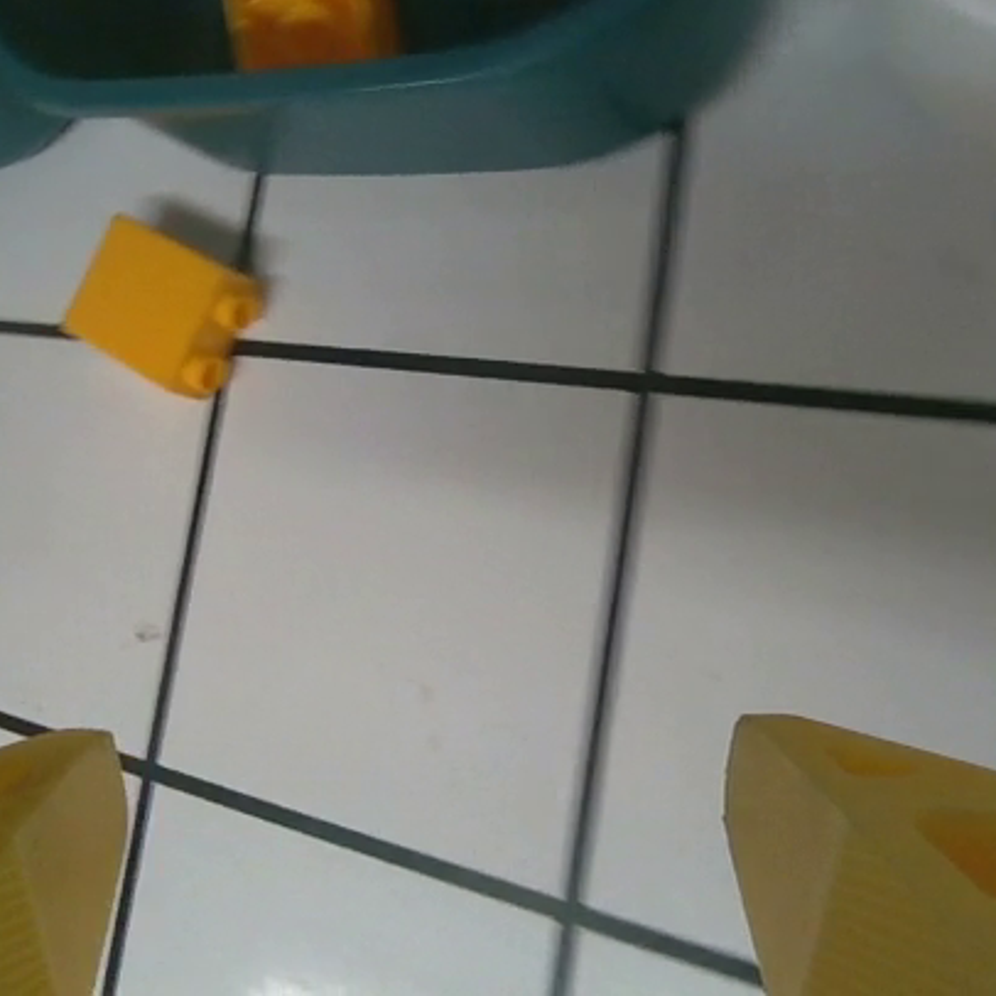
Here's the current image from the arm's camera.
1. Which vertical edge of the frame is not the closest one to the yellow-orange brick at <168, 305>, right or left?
right
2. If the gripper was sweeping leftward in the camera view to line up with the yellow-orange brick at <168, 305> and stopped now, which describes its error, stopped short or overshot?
stopped short
